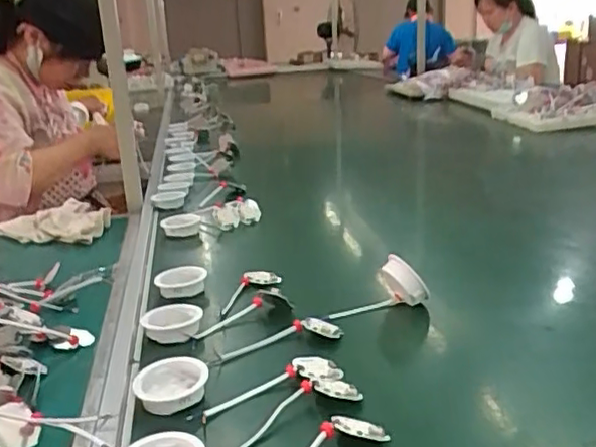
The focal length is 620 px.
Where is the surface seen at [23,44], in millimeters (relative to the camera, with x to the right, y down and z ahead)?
(-560, -365, 1275)

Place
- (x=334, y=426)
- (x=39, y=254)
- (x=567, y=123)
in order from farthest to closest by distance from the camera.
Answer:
(x=567, y=123), (x=39, y=254), (x=334, y=426)

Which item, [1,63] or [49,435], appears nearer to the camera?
[49,435]

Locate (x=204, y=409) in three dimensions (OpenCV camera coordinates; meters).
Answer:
(-0.091, 0.182, 0.613)

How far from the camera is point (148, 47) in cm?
277.3

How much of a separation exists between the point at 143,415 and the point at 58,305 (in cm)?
32.9

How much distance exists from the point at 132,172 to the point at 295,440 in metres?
0.839

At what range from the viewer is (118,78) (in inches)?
47.20

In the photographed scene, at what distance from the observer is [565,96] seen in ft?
8.628

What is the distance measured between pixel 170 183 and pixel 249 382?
976 mm

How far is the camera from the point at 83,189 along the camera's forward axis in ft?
4.640

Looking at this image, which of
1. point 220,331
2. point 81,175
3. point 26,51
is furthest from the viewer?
point 81,175

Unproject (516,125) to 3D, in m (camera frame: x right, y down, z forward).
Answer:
(0.931, -0.418, 2.657)

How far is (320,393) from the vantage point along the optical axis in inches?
23.82

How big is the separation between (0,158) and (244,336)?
73.1cm

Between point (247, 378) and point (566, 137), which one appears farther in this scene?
point (566, 137)

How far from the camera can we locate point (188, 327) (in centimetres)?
74.0

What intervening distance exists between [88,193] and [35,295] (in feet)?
1.963

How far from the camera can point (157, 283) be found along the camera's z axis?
0.875 metres

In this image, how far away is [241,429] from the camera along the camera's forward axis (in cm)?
56.7

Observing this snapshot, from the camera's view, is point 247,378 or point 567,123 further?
point 567,123

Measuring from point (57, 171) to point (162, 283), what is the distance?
0.614 meters

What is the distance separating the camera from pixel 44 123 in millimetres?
1324
